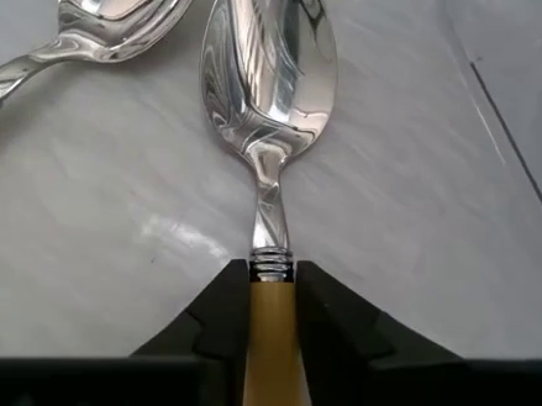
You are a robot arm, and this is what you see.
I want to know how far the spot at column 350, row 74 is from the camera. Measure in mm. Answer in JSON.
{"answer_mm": 129}

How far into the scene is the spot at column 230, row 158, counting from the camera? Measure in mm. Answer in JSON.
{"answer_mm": 116}

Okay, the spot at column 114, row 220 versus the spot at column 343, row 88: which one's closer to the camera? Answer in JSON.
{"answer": "spot at column 114, row 220"}

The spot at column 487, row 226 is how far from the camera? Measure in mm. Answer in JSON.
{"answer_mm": 123}

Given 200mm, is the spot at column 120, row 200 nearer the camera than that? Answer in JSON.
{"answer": true}

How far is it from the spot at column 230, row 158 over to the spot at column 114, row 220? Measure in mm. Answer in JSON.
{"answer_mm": 37}

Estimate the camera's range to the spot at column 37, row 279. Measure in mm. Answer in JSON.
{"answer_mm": 100}

